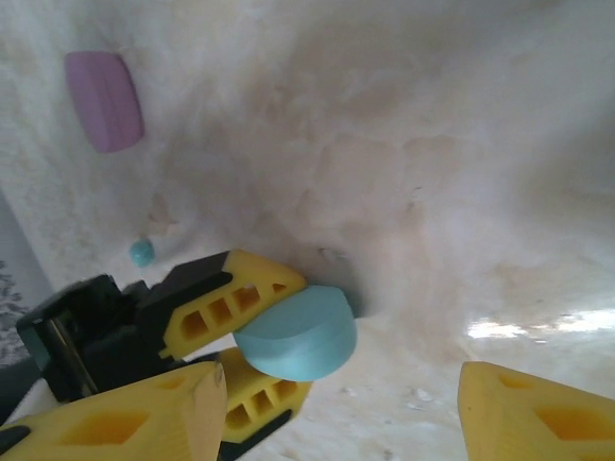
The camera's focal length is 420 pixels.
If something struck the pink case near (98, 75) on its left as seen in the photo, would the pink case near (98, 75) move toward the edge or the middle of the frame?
the middle
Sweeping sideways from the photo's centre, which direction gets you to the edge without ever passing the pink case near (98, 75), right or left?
right
